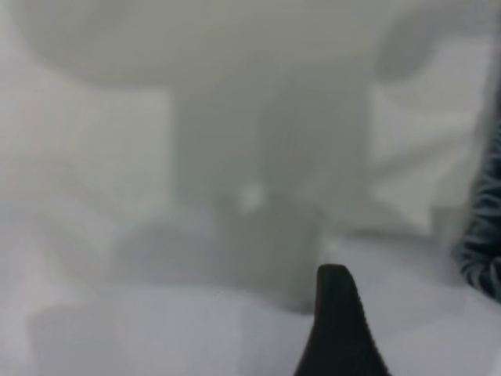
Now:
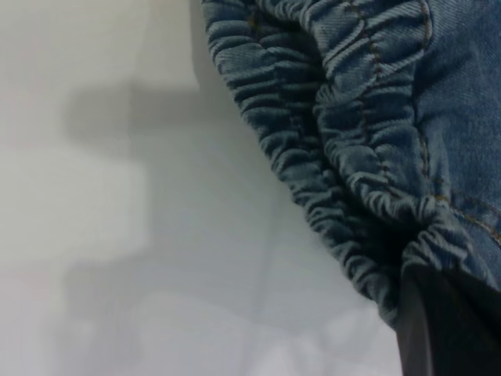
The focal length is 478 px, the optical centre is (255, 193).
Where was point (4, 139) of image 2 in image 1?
out of view
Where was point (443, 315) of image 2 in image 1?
on the gripper
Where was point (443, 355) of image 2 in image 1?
on the gripper
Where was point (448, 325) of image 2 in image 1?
on the gripper
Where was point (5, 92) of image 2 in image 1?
out of view
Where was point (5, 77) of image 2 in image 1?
out of view
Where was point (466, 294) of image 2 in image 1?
on the gripper
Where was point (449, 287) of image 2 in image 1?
on the gripper
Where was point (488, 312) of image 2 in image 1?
on the gripper
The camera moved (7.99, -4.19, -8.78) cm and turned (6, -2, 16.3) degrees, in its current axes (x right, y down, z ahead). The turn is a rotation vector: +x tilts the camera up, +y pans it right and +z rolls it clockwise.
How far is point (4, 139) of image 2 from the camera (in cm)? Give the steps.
Match in image 1: out of view, so can't triangulate
Depth ≈ 20.4 cm
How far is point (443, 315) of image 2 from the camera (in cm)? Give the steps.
Match in image 1: it moves with the camera, so can't triangulate
Depth ≈ 9.8 cm
